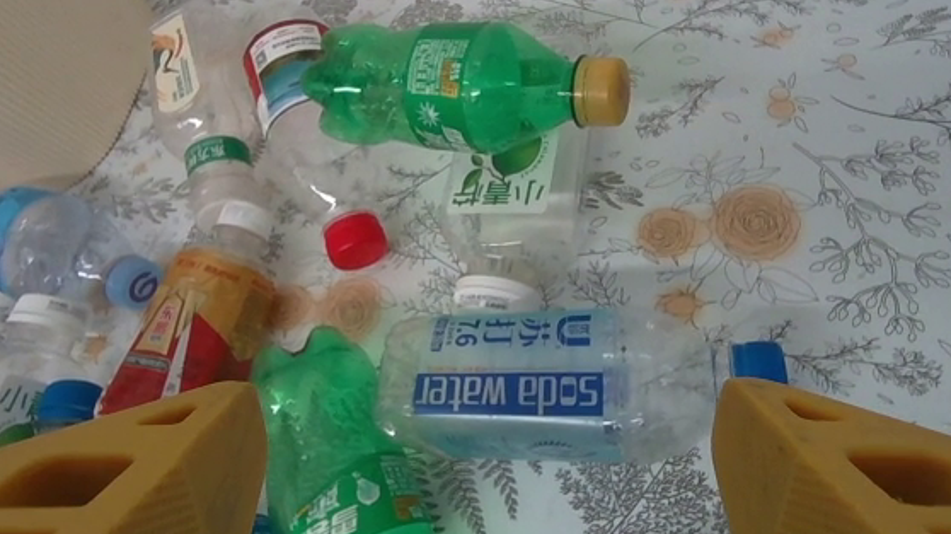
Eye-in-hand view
Estimate the green bottle seen at (447,86)'s real width, not how big it looks in the image. Report lengths in centimetres. Format: JSON

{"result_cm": 5.8}

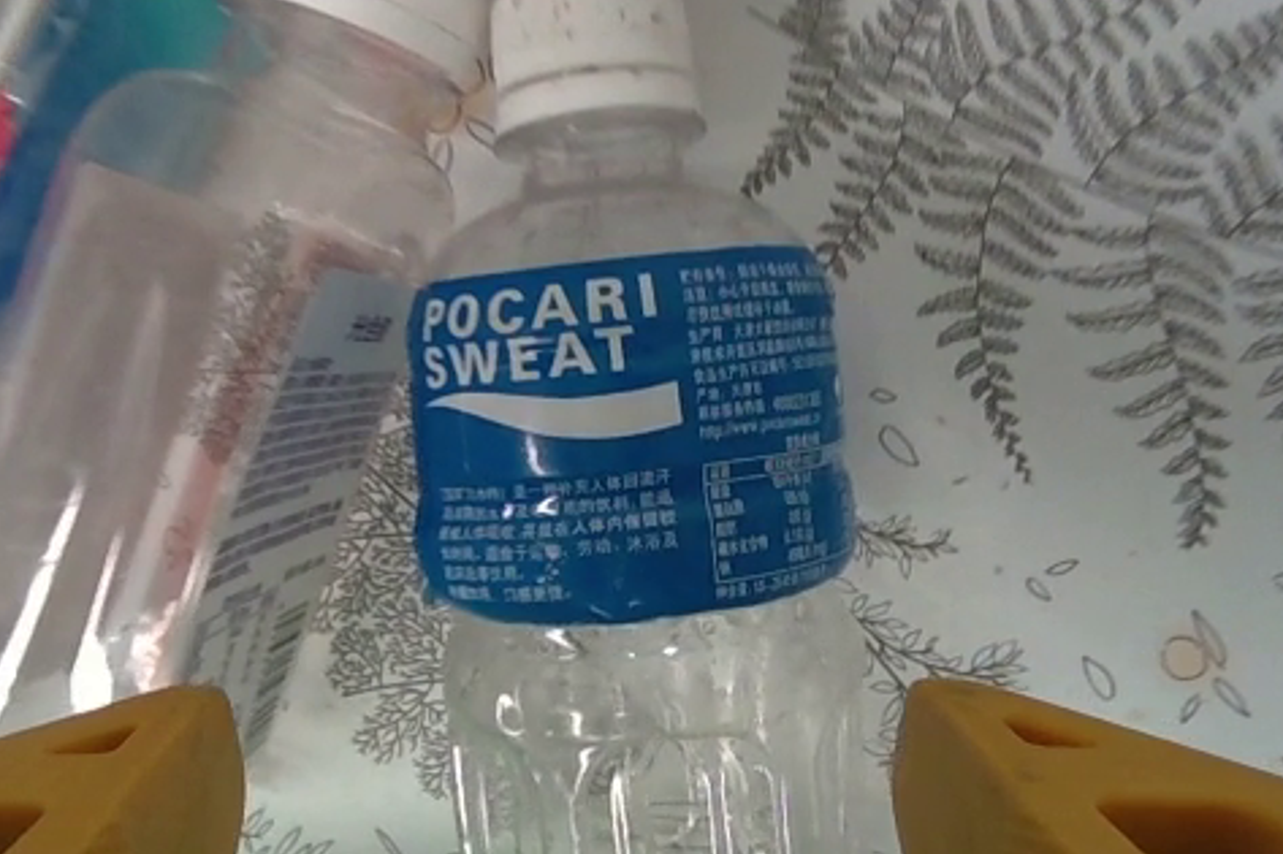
Estimate the blue label seen at (627,418)'s real width, not how big it looks in the image. Report lengths in centimetres. Format: JSON

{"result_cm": 5.7}

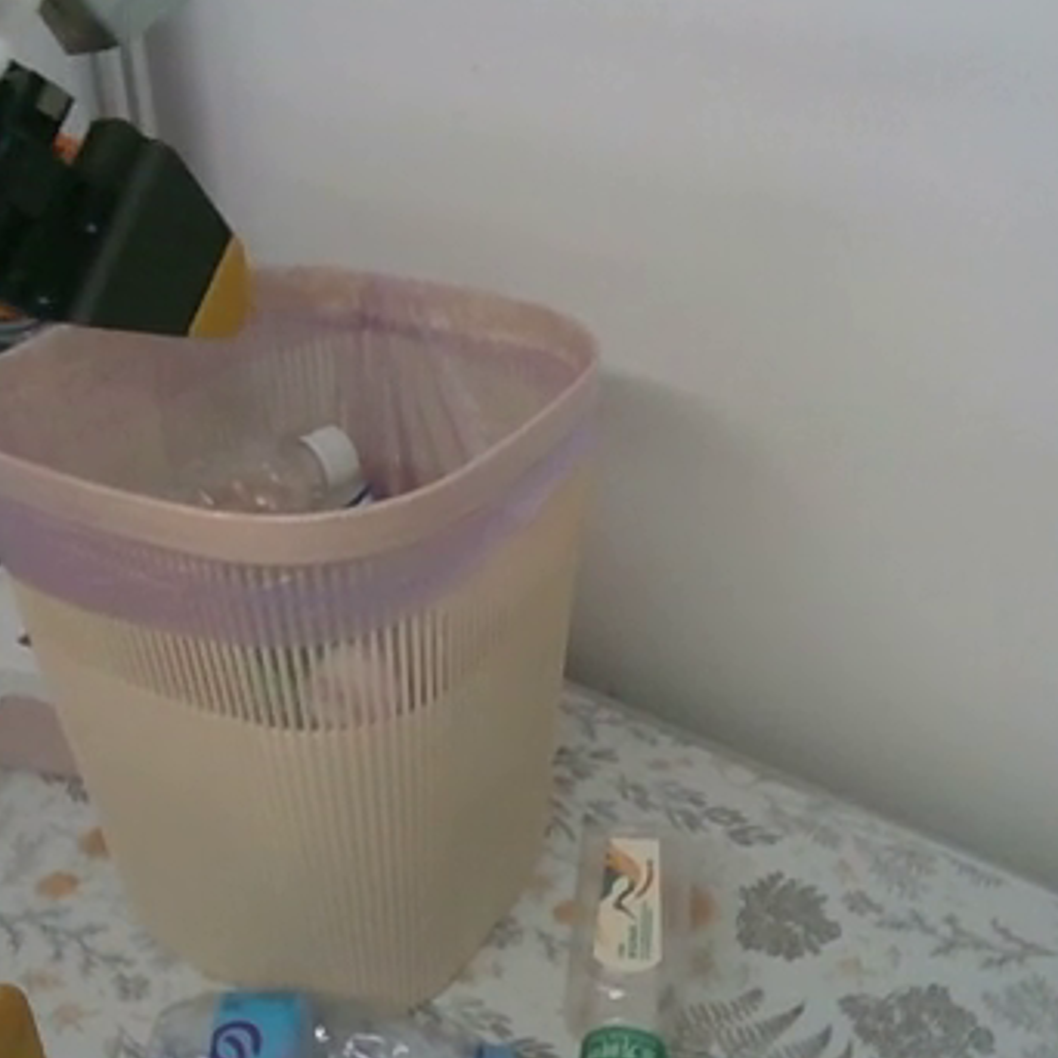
Estimate the bin's real width, not how big it looks in the image. Report lengths in centimetres. Format: JSON

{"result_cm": 24.5}

